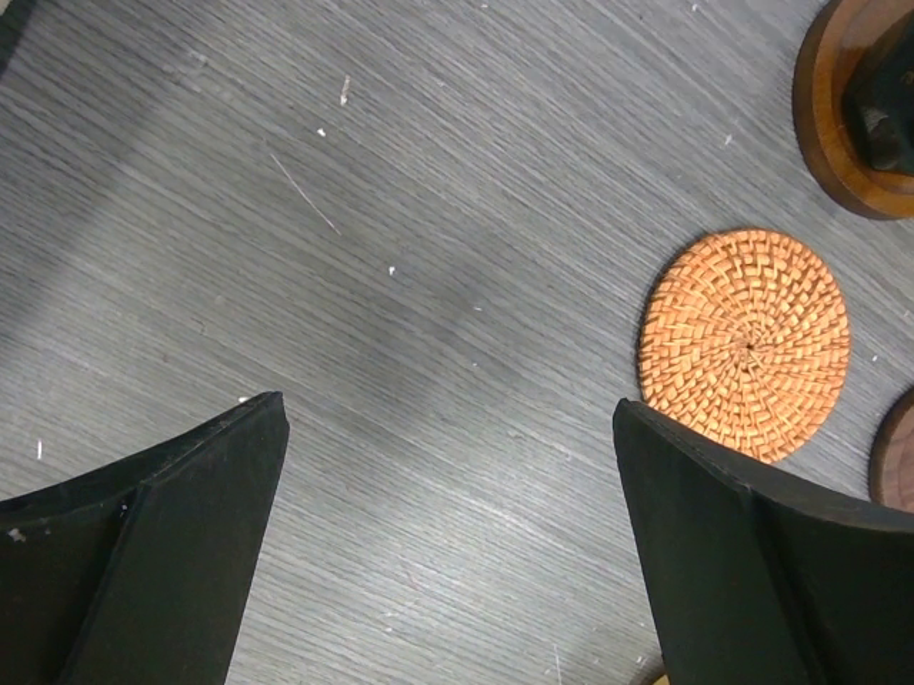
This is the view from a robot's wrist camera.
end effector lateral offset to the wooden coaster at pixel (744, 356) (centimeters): 12.8 to the right
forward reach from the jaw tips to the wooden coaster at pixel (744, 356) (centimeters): 7.0
